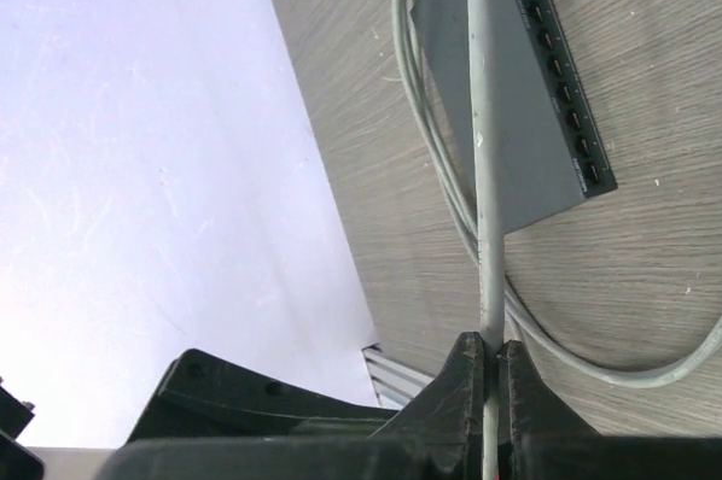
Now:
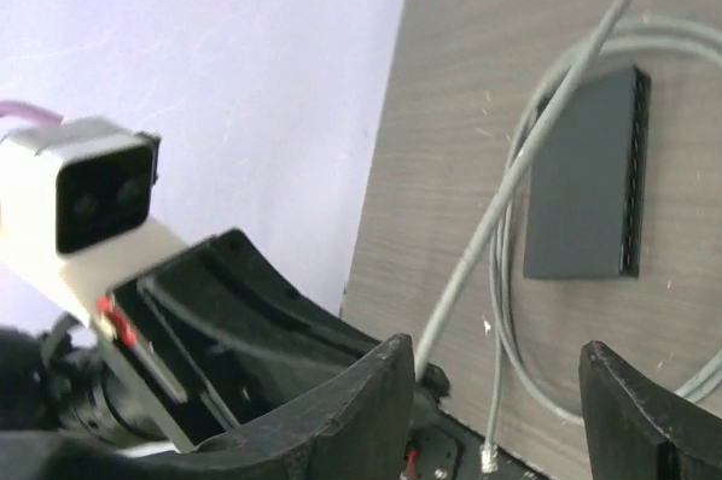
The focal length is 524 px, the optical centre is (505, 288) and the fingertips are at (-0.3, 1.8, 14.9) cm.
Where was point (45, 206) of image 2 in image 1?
out of view
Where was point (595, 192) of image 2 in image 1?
[518, 102]
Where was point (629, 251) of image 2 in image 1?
[590, 160]
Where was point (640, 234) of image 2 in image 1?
[596, 130]
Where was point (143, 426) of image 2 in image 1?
out of view
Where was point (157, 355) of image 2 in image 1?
out of view
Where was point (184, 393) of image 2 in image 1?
out of view
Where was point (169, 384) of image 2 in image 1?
out of view
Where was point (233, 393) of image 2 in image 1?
out of view
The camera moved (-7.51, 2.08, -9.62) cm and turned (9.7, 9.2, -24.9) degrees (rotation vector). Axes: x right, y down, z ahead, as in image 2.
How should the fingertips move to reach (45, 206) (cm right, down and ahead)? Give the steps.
In image 1: out of view, so can't triangulate
Estimated depth ≈ 18.0 cm
Right of the camera ≈ -16.0 cm
Down from the camera ≈ -2.9 cm
From the fingertips = (right, down, depth) - fingertips = (-16.0, -2.9, 18.0) - (-0.3, 1.8, 14.9) = (-15.7, -4.7, 3.1) cm
Between the fingers? no
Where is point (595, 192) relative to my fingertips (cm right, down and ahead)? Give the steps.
In image 1: (518, 102)
Lens distortion: small
Corrected for the turn = (518, 102) rotated by (-9.7, -9.2, 24.9) degrees = (493, 199)
Disparity in x = 493 - 595 = -102 px
Pixels from centre = 493 - 505 = -12 px
Depth = (focal length * move right - pixels from centre * move ahead) / disparity = (524 * (-7.51) - (-12) * (-9.62)) / (-102) = (-3935.24 - 115.44) / (-102) = -4050.68 / (-102) = 39.7 cm
Right of the camera = (x - centre x) * depth / focal length = (595 - 505) * 39.7 / 524 = 6.8 cm
Down from the camera = (y - centre y) * depth / focal length = (192 - 288) * 39.7 / 524 = -7.3 cm
From the fingertips = (right, down, depth) - fingertips = (6.8, -7.3, 39.7) - (-0.3, 1.8, 14.9) = (7.1, -9.1, 24.8) cm
Between the fingers? no
